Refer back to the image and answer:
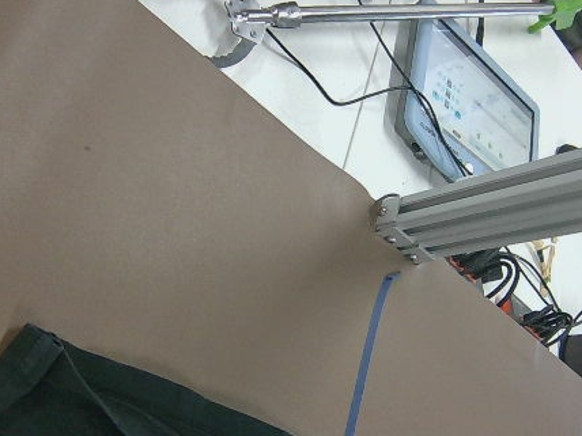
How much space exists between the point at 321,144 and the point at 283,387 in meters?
0.317

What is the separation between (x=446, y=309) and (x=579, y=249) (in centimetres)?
59.5

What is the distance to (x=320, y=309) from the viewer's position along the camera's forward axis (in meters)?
0.493

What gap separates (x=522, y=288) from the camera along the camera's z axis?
0.908m

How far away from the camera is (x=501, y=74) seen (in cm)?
94.5

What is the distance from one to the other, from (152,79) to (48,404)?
0.218m

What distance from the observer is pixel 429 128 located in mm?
786

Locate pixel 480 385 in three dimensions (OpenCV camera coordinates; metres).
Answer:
(0.188, 0.166, 0.624)

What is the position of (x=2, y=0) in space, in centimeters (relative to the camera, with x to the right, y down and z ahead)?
(-16.6, -12.5, 36.7)

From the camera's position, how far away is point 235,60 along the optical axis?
0.604 m

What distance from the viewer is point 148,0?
0.570m

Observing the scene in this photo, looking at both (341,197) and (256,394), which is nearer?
(256,394)

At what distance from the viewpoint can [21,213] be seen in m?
0.350

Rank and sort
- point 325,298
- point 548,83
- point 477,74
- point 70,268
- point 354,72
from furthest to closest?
point 548,83 > point 477,74 > point 354,72 > point 325,298 > point 70,268

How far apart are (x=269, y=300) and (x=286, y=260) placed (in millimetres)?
36

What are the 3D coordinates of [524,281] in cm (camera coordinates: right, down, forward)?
(33.6, 9.2, 91.5)

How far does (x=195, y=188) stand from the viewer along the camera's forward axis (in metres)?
0.434

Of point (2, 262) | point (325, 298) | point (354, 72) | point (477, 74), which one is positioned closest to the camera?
point (2, 262)

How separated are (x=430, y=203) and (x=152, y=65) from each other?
0.244 meters

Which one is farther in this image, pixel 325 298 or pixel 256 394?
pixel 325 298

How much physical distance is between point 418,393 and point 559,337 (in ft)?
1.542

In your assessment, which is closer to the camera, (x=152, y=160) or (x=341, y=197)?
(x=152, y=160)

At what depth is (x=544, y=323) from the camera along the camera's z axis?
0.861 metres
